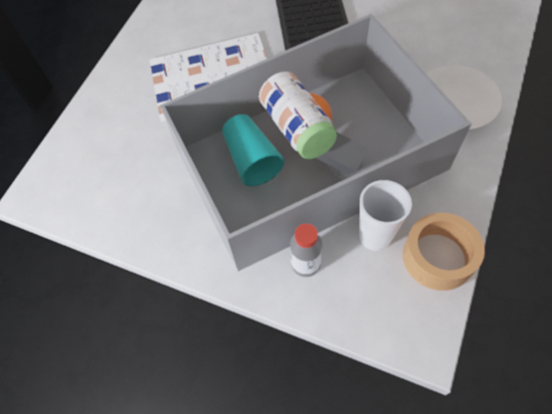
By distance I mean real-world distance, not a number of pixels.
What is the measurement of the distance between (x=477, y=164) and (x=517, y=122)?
42.71 inches

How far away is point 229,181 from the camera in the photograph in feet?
2.73

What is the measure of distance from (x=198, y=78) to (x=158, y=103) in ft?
0.30

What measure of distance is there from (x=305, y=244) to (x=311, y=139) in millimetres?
151

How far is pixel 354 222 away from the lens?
788mm

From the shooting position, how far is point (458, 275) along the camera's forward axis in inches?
27.18

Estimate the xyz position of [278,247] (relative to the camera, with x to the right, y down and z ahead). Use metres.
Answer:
(0.004, 0.061, 0.755)

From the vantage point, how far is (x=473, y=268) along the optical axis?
69.4cm

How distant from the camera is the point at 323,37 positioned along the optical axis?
81.4cm

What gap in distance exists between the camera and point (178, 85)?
0.93 meters

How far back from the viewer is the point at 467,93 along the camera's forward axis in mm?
890

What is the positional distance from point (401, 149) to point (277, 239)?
275mm

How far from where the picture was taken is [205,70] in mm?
943

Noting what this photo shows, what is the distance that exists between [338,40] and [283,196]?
27.7 centimetres

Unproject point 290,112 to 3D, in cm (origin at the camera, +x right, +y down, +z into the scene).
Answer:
(2.1, -13.6, 72.0)

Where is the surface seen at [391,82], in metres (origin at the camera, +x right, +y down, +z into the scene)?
(0.195, -0.212, 0.860)

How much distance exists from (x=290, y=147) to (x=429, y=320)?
354 mm

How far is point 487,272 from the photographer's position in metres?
1.52
